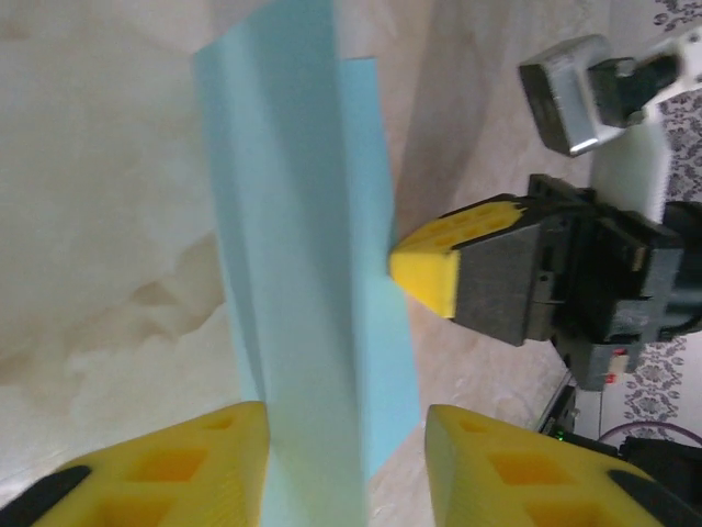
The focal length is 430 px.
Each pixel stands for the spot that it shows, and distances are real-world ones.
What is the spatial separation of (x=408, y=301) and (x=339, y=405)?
0.225 feet

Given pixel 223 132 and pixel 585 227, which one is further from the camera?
pixel 585 227

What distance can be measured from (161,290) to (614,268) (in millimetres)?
164

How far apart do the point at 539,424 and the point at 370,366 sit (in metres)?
0.332

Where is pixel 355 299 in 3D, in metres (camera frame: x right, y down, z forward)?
(0.006, 0.015, 0.197)

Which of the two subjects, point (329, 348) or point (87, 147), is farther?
point (329, 348)

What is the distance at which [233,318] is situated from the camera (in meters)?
0.147

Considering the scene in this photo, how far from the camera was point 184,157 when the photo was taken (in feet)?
0.421

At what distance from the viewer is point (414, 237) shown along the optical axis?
0.693ft

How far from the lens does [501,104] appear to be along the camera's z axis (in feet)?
0.981

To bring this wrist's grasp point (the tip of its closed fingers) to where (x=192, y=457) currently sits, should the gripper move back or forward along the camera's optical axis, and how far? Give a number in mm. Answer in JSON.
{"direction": "back", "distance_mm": 22}

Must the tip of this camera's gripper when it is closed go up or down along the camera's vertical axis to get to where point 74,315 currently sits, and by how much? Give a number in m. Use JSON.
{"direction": "up", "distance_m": 0.022}

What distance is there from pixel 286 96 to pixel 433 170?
10.9 centimetres

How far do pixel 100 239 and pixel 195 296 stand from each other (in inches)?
1.31

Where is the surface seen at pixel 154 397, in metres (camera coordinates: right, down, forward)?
(-0.057, 0.039, 0.129)

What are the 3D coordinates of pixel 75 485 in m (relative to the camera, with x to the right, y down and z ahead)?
(-0.038, 0.031, 0.060)

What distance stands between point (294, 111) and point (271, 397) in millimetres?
108

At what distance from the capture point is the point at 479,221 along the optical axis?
0.649ft

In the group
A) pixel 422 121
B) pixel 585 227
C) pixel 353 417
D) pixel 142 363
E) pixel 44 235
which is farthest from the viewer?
pixel 422 121

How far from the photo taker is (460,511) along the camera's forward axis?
0.233 feet

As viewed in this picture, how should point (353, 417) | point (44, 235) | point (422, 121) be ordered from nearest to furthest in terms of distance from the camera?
point (44, 235) → point (353, 417) → point (422, 121)

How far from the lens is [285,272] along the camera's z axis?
6.44 inches

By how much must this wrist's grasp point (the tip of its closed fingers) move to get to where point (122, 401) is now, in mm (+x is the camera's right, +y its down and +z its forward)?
(-64, 4, 28)

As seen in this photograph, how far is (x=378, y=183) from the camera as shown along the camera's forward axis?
0.202 m

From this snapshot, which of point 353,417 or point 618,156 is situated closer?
point 618,156

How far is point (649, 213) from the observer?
168 mm

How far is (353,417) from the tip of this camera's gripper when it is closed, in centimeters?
11.6
